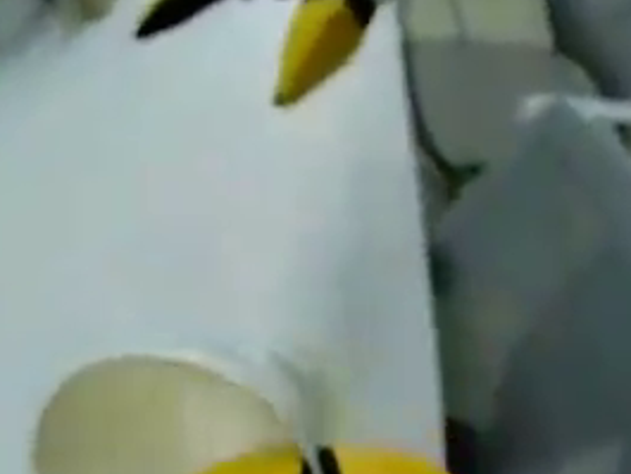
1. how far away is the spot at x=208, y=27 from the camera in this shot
Approx. 611 millimeters.
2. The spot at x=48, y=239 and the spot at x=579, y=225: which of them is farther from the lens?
The spot at x=48, y=239.
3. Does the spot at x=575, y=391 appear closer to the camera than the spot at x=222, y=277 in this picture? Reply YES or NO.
YES.
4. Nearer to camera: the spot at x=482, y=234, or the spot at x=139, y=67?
The spot at x=482, y=234.
